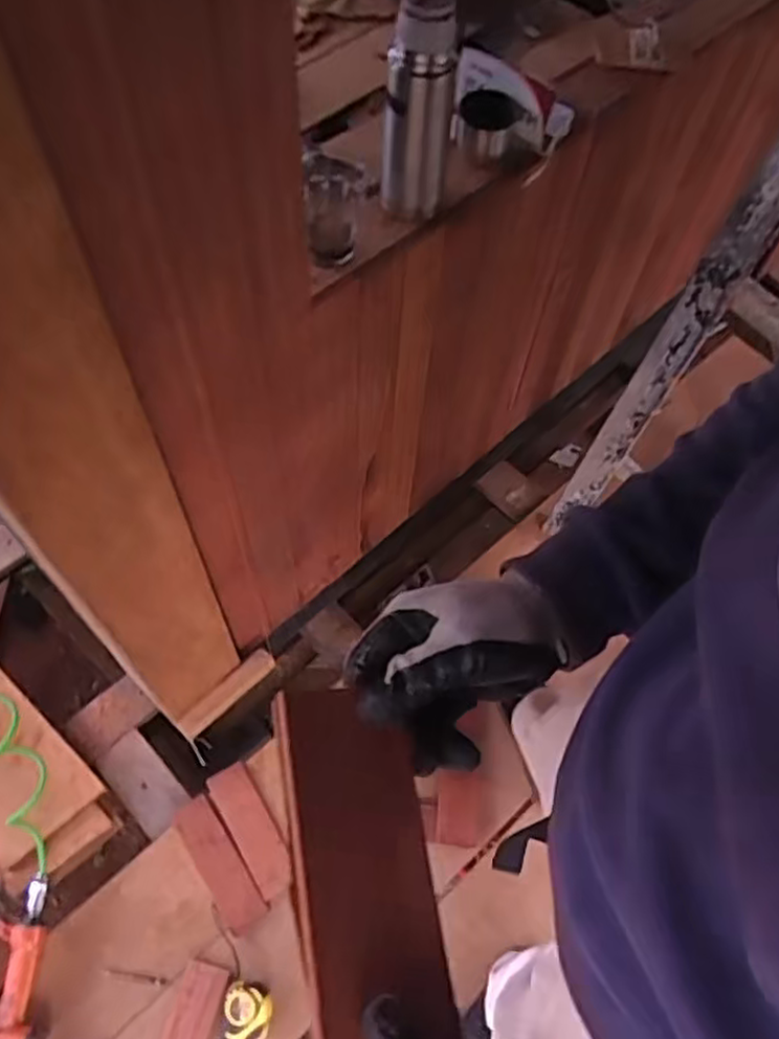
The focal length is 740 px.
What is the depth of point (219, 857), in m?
1.188
